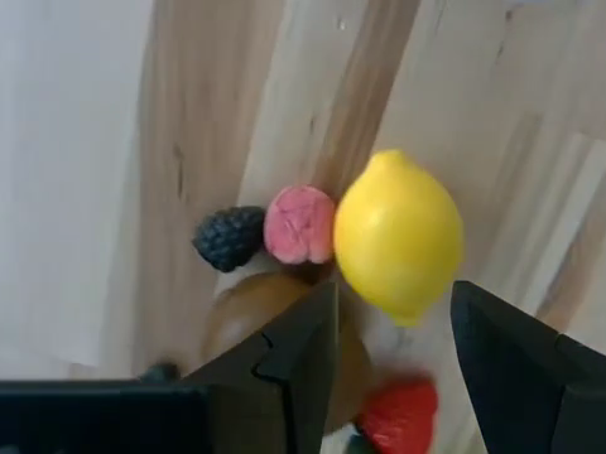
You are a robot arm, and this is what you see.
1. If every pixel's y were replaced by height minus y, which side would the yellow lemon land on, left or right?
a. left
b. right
b.
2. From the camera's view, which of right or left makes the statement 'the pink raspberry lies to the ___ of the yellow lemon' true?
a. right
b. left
b.
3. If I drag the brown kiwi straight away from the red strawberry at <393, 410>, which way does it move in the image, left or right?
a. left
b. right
a.
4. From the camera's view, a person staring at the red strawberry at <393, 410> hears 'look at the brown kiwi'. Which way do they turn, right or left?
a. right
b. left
b.
